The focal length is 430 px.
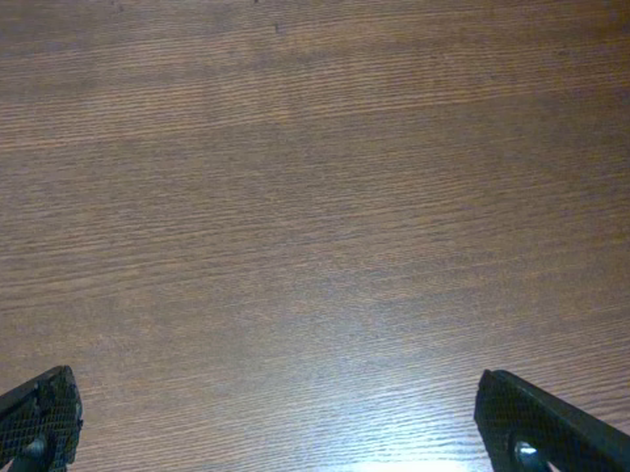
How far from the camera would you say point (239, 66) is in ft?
0.996

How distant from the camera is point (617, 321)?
14.17 inches

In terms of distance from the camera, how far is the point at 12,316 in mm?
263

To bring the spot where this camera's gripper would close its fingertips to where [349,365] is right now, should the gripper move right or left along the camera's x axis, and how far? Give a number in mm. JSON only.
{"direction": "right", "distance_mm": 32}

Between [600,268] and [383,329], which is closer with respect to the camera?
[383,329]

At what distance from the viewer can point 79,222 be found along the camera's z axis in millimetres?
275

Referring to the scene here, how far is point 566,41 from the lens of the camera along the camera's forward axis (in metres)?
0.364

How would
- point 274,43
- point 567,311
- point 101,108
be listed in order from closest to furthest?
point 101,108
point 274,43
point 567,311

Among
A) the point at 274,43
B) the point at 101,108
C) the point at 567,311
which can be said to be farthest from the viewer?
the point at 567,311

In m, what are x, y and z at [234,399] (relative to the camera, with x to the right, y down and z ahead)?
(-0.056, 0.113, 0.291)

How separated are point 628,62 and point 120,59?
1.342ft

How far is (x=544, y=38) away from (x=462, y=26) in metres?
0.072

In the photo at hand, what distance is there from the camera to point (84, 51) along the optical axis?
281 millimetres

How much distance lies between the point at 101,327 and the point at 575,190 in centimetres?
37.5

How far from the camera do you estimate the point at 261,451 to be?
29.3cm

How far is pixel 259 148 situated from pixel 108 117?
10.6 cm

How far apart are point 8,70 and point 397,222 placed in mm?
291

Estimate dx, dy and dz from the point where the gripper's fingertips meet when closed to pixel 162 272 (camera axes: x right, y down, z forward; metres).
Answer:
(-0.097, -0.010, 0.190)

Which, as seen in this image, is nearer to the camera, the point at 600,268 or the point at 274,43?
the point at 274,43

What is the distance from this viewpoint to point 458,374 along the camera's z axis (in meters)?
0.327

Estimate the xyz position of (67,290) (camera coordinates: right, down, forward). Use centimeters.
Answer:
(-16.5, 3.6, 27.1)

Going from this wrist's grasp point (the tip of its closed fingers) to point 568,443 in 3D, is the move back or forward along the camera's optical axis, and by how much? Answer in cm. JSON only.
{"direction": "back", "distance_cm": 2.4}

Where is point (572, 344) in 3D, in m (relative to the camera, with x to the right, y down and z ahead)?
(0.202, 0.085, 0.350)

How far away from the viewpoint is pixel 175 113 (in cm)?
29.2

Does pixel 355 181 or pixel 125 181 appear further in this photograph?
pixel 355 181

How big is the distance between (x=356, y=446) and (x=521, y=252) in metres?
0.194

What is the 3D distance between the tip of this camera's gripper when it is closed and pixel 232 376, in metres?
0.213
